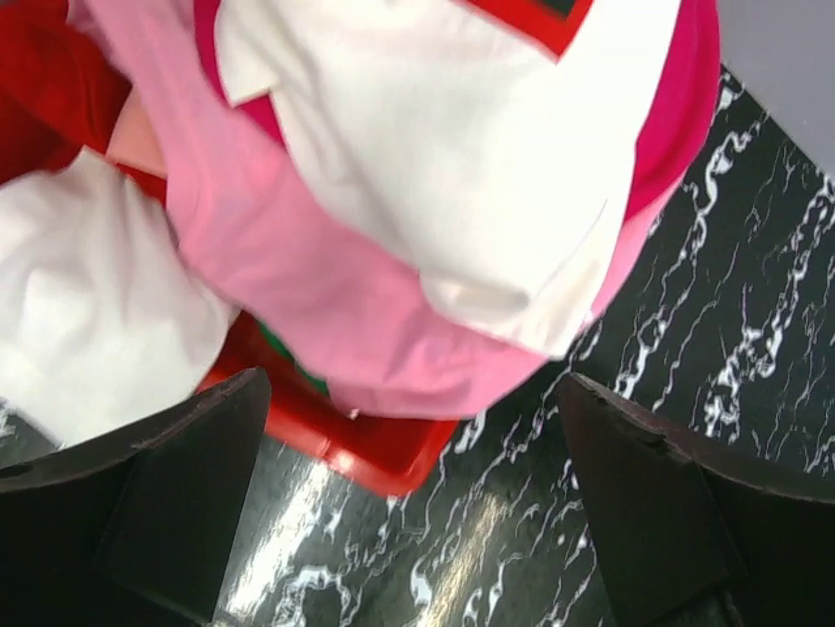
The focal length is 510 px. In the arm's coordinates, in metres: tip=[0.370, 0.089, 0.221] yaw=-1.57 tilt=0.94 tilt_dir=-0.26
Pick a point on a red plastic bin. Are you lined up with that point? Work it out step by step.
Red plastic bin: pixel (384, 453)
Spot straight below the gripper: (335, 360)
Error right in the picture ≈ 0.031 m
Error up in the picture ≈ -0.055 m
Picture right, in the arm's axes = (cos(yaw), sin(yaw)) = (cos(-1.57), sin(-1.57)) = (0.001, -1.000)
Picture up, in the arm's axes = (-sin(yaw), cos(yaw)) = (1.000, 0.001)
Move = error right × picture right + error up × picture up = 0.031 × (0.001, -1.000) + (-0.055) × (1.000, 0.001) = (-0.055, -0.031) m
Goal = tip + move = (0.370, 0.089) + (-0.055, -0.031) = (0.315, 0.058) m
Length of the move = √((-0.055)² + (-0.031)²) = 0.063 m
Lined up (within 0.02 m)? 0.063 ≥ 0.02, so no
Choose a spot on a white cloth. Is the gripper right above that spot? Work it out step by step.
White cloth: pixel (111, 333)
Spot straight below the gripper: (335, 360)
Error right in the picture ≈ -0.103 m
Error up in the picture ≈ 0.013 m
Picture right, in the arm's axes = (cos(yaw), sin(yaw)) = (cos(-1.57), sin(-1.57)) = (0.001, -1.000)
Picture up, in the arm's axes = (-sin(yaw), cos(yaw)) = (1.000, 0.001)
Move = error right × picture right + error up × picture up = -0.103 × (0.001, -1.000) + 0.013 × (1.000, 0.001) = (0.013, 0.103) m
Goal = tip + move = (0.370, 0.089) + (0.013, 0.103) = (0.383, 0.192) m
Length of the move = √(0.013² + 0.103²) = 0.104 m
Lined up (within 0.02 m)? 0.104 ≥ 0.02, so no
